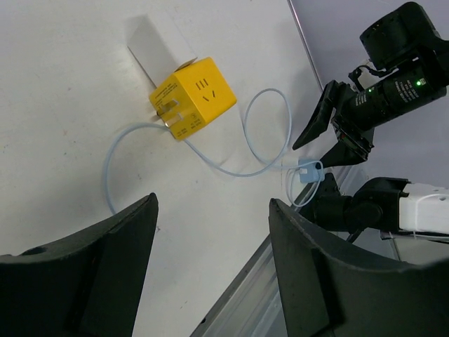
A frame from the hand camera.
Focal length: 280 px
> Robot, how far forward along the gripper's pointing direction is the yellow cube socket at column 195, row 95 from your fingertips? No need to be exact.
About 0.15 metres
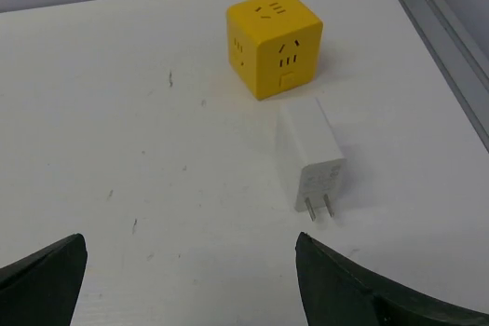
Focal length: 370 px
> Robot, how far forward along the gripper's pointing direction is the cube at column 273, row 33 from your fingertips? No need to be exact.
About 0.20 metres
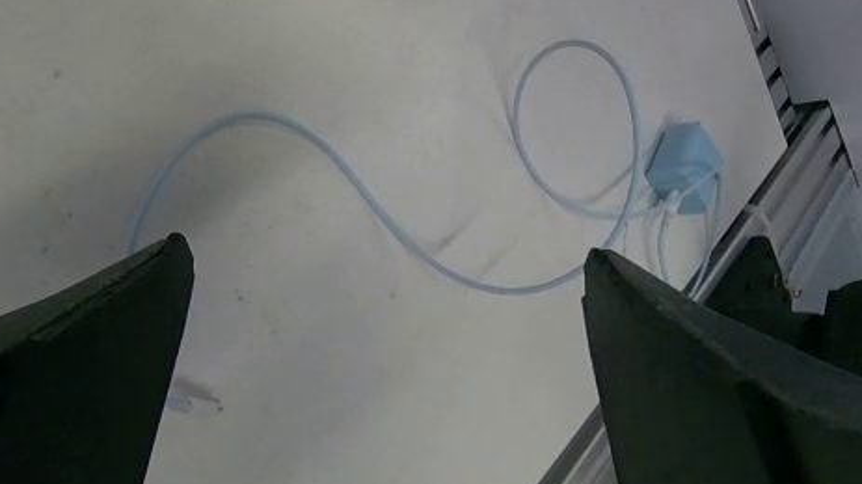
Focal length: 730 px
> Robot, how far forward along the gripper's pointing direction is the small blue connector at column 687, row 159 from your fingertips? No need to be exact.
About 0.22 metres
